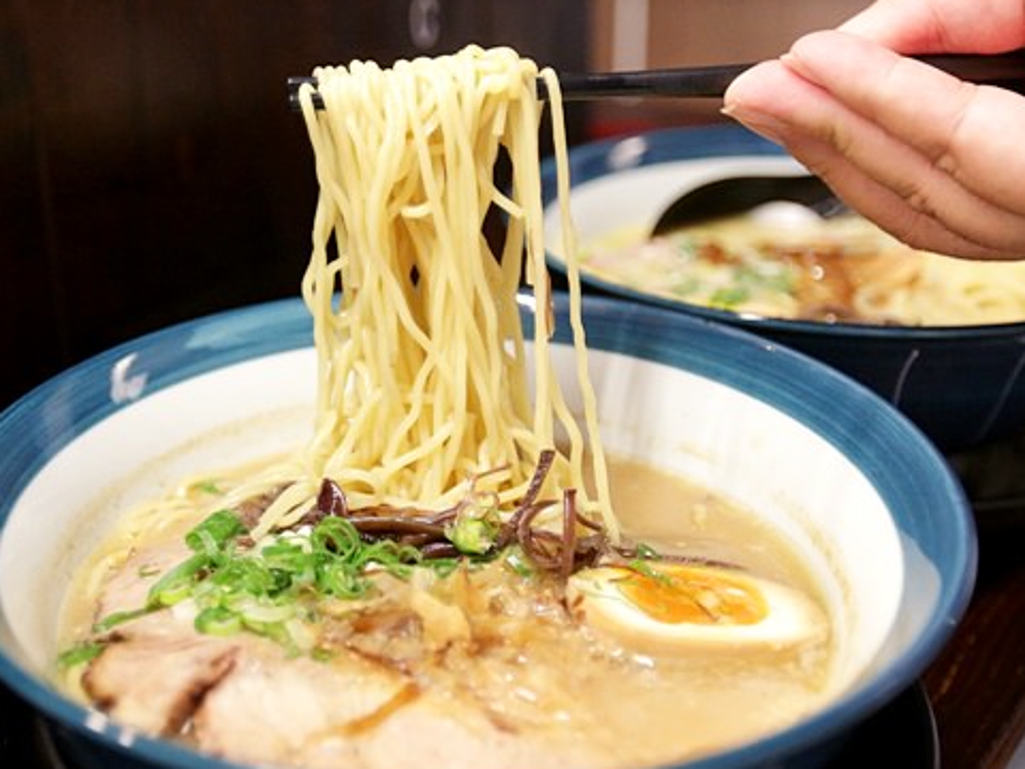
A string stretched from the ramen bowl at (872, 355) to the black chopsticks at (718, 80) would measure 9.0 cm.
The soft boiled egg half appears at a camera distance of 42.4 cm.
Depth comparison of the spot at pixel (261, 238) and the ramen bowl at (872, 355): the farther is the spot at pixel (261, 238).
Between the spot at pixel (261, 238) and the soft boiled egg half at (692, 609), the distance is 25.1 cm.
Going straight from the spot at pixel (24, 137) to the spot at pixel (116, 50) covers 4.0 cm.
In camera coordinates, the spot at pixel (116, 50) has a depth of 55.1 cm.
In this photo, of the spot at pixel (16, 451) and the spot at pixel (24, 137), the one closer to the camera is the spot at pixel (16, 451).
